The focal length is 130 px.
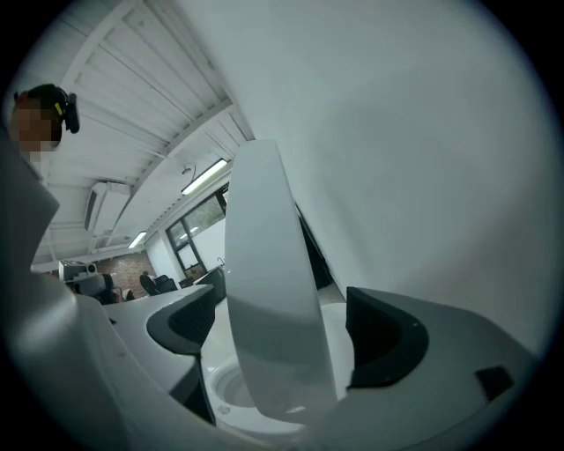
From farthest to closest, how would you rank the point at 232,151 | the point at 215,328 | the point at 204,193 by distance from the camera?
the point at 204,193
the point at 232,151
the point at 215,328

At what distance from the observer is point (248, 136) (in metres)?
2.714

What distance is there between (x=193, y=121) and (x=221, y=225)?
2780 mm

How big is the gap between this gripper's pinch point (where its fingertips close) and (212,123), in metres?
2.520

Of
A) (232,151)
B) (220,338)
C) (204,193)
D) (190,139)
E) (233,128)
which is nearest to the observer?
(220,338)

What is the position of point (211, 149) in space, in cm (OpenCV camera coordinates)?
(-141.7, -161.6, 248.6)

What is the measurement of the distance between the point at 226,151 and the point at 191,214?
237.2 centimetres

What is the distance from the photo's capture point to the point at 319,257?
1401mm

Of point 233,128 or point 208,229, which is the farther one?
point 208,229

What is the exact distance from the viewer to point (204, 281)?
2468 millimetres

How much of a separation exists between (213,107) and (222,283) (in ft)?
11.254

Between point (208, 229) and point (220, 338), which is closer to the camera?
point (220, 338)

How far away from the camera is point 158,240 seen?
379.5 cm

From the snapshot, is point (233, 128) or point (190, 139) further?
point (233, 128)

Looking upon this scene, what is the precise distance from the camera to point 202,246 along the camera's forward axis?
12.884ft

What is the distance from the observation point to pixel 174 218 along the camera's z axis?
3.833 meters

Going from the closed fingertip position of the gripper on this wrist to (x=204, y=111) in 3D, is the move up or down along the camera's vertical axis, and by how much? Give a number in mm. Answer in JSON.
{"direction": "up", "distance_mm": 1826}

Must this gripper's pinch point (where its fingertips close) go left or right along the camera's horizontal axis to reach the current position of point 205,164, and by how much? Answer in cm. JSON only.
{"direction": "left", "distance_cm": 172.3}

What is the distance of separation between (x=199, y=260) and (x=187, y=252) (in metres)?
0.566

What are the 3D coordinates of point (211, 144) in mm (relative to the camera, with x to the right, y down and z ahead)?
(-1352, -1651, 2339)

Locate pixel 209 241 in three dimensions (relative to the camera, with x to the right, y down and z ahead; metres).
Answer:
(-2.136, 0.562, 3.882)

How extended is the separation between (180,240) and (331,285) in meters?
4.790

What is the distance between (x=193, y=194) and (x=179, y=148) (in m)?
1.951

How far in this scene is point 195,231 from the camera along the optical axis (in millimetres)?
3927

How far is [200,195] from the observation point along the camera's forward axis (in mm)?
3595

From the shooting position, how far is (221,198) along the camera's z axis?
12.134ft

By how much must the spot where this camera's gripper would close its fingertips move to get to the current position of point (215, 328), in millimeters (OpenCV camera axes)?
(-857, 1402, 1364)
